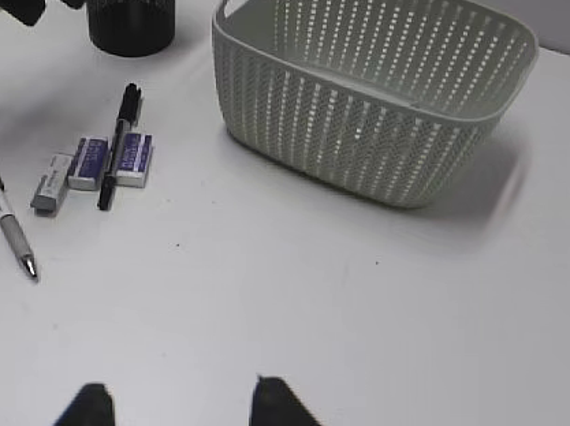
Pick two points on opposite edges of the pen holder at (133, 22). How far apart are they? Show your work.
Real size ~ 7.2 cm
Opposite edges: (89, 24), (174, 24)
Size in pixels = 174 - 89 = 85 px
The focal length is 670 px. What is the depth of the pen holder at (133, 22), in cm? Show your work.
Distance = focal length * real size / size in pixels = 670 * 7.2 / 85 = 56.8 cm
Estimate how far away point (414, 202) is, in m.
0.465
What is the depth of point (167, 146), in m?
0.509
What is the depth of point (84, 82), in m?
0.555
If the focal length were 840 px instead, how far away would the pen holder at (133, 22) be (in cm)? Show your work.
Distance = focal length * real size / size in pixels = 840 * 7.2 / 85 = 71.2 cm
